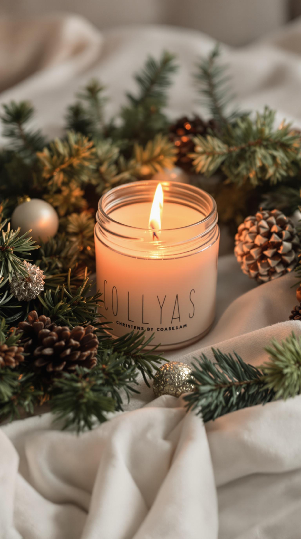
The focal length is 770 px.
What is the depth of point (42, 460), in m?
0.411
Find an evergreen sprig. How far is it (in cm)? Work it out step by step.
Pixel: (147, 101)
Opposite edges: (132, 140), (166, 52)
Apparent size = √((166 − 132)² + (140 − 52)²) = 94 px
Physical size ≈ 8.1 cm
Depth = focal length × physical size ÷ apparent size = 770 × 8.1 ÷ 94 = 66.4 cm
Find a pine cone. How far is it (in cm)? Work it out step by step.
Pixel: (58, 345)
Opposite edges: (19, 329), (95, 355)
Apparent size = √((95 − 19)² + (355 − 329)²) = 80 px
Physical size ≈ 4.4 cm
Depth = focal length × physical size ÷ apparent size = 770 × 4.4 ÷ 80 = 42.4 cm
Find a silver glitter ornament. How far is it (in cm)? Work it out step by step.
Pixel: (172, 379)
Opposite edges: (152, 387), (191, 372)
Apparent size = √((191 − 152)² + (387 − 372)²) = 42 px
Physical size ≈ 2.4 cm
Depth = focal length × physical size ÷ apparent size = 770 × 2.4 ÷ 42 = 44.0 cm
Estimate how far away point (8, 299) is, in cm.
44.9
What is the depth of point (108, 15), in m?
0.862
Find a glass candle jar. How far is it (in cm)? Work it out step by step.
Pixel: (157, 262)
Opposite edges: (149, 181), (167, 348)
Apparent size = √((167 − 149)² + (348 − 181)²) = 168 px
Physical size ≈ 10.6 cm
Depth = focal length × physical size ÷ apparent size = 770 × 10.6 ÷ 168 = 48.6 cm
